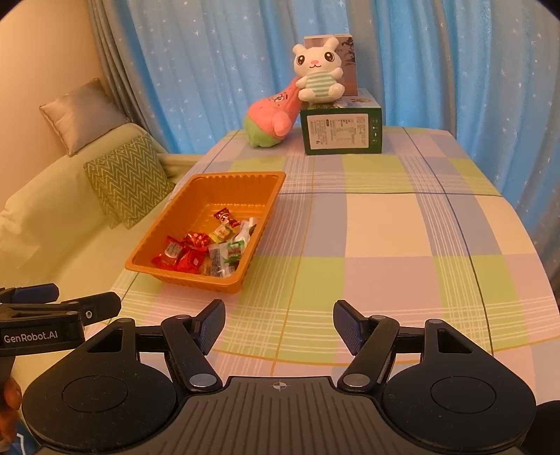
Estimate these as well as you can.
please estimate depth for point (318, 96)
56.9 centimeters
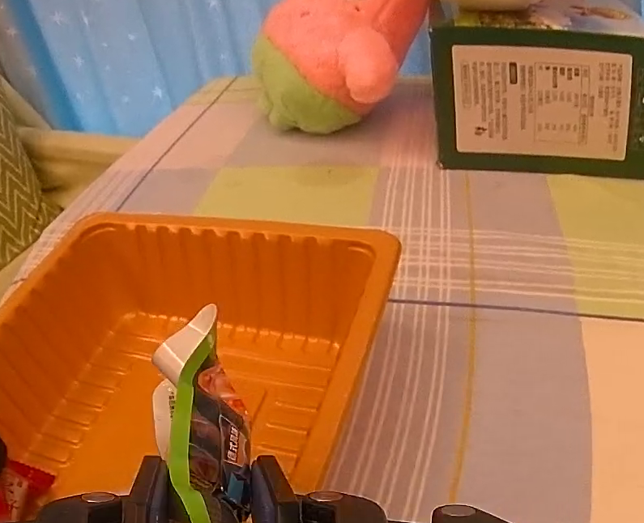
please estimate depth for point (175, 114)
69.9 centimeters
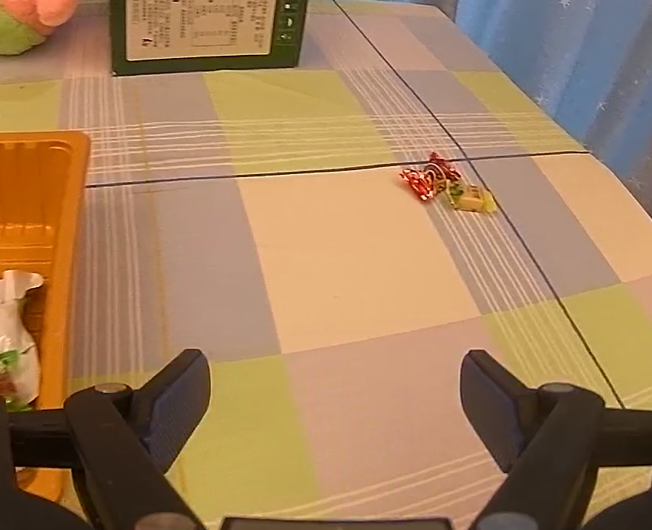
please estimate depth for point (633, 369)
39.0 centimeters
